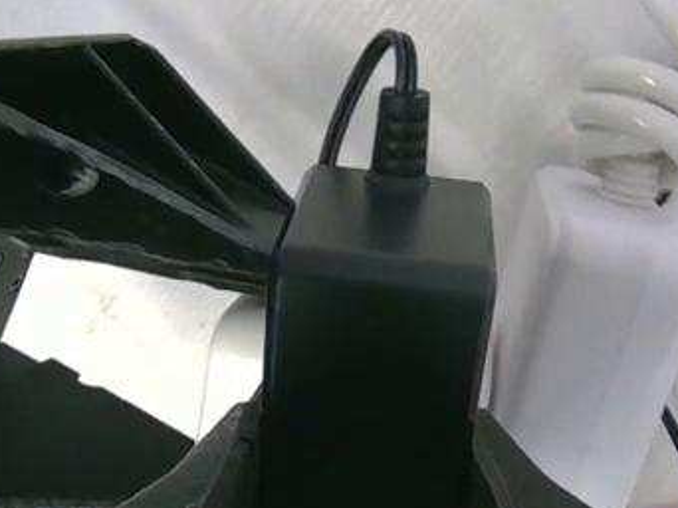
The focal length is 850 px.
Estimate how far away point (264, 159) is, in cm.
27.6
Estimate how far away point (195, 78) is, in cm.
27.9
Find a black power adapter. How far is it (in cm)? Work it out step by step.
Position in the image: (381, 300)
Opposite edges: (265, 359), (478, 386)
Size in pixels = √((478 − 265)² + (386 − 359)²) = 215 px
Physical size ≈ 2.9 cm
Distance from the camera = focal length × physical size ÷ size in pixels = 850 × 2.9 ÷ 215 = 11.5 cm
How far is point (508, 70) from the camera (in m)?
0.24
